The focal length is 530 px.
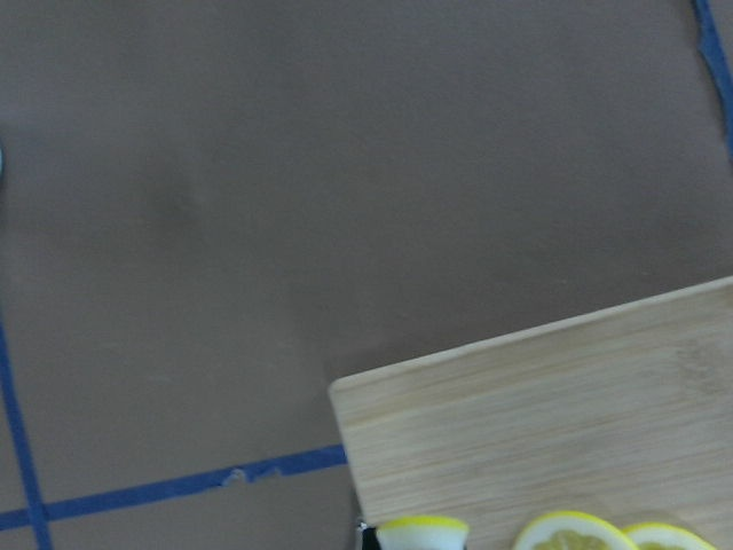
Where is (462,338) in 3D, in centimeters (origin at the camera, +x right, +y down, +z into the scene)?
(4.7, 3.2, 26.2)

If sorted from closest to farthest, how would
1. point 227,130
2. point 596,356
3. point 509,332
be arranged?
point 596,356 → point 509,332 → point 227,130

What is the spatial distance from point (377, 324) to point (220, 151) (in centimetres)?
12.4

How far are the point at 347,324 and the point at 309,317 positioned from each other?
2.0cm

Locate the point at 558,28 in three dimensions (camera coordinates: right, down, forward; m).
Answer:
(0.090, -0.116, 0.250)

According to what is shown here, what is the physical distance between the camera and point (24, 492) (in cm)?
30.6

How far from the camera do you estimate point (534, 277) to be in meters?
0.26

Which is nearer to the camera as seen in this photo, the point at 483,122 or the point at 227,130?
the point at 483,122

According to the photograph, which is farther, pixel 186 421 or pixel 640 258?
pixel 186 421

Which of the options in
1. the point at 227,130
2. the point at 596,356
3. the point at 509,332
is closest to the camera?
the point at 596,356

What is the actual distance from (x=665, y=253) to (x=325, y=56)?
0.19 meters

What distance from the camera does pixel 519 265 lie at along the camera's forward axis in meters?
0.26

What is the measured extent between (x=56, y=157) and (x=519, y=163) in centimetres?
25.4

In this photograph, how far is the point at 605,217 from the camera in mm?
249

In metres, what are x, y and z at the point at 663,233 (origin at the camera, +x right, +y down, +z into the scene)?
(0.136, -0.019, 0.244)

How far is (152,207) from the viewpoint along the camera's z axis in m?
0.29

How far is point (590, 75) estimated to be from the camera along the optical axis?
24.8 cm

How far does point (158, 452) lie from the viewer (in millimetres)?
291

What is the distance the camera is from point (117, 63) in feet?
0.96

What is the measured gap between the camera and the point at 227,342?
28.4 cm

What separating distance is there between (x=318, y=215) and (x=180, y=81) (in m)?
0.11

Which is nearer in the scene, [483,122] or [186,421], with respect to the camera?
[483,122]

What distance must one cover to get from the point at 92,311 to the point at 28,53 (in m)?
0.15
